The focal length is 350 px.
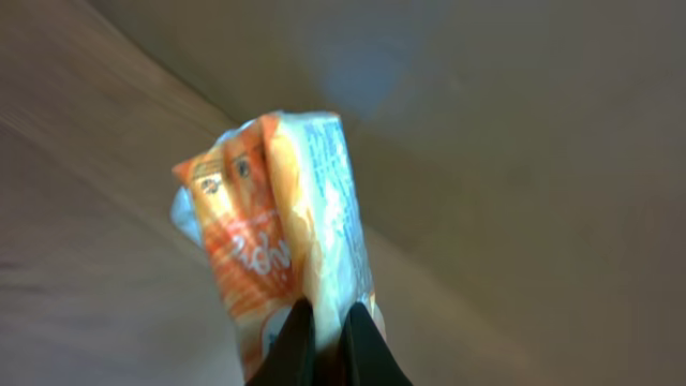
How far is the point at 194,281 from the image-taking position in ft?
1.113

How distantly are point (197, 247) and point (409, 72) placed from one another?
0.266 metres

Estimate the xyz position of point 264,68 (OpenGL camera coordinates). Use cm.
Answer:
(-8.4, 13.6, -38.3)

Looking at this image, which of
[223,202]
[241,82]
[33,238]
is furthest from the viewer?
[241,82]

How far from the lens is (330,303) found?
0.081 m

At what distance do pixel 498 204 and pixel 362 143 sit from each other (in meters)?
0.154

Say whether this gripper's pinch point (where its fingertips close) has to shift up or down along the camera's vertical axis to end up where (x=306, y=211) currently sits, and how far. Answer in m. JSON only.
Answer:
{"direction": "up", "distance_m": 0.030}

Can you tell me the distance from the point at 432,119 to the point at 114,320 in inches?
13.19

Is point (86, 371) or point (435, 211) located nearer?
point (86, 371)

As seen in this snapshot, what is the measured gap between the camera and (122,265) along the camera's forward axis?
12.69 inches

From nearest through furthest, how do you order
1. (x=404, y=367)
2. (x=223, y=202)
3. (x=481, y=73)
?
1. (x=223, y=202)
2. (x=481, y=73)
3. (x=404, y=367)

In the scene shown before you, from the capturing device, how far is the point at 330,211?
88 millimetres

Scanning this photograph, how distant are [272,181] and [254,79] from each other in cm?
35.4

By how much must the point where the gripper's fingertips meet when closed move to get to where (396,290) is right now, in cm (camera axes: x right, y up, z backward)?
(6.7, -8.3, -32.1)

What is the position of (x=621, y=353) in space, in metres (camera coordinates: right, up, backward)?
(0.336, -0.194, -0.412)

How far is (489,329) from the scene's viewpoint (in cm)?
43.7

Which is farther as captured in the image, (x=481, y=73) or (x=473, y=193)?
(x=473, y=193)

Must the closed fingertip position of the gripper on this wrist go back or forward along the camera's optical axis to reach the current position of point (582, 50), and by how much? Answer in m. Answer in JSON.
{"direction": "forward", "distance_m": 0.135}

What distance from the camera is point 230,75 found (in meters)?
0.417

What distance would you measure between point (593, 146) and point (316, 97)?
0.254 meters

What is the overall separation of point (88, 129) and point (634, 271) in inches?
22.40

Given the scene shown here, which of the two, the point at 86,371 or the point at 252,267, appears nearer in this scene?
the point at 252,267

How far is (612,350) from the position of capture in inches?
16.39

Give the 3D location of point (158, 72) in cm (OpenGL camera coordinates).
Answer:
(-22.9, 15.0, -43.5)

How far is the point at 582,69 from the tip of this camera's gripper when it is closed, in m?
0.248

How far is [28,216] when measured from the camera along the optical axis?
313mm

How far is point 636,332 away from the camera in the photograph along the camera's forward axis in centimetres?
37.9
